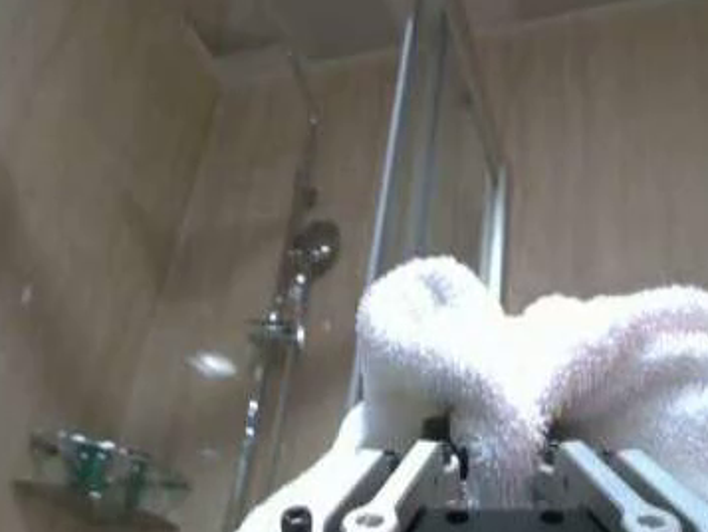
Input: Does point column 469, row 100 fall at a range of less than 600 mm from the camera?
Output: no
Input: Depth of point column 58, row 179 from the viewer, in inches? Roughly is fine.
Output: Its depth is about 57 in.
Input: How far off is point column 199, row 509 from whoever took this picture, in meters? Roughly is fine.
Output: 1.41 m, roughly.
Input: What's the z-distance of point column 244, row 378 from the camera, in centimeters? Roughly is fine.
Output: 149 cm from the camera.
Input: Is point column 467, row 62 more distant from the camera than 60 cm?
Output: yes
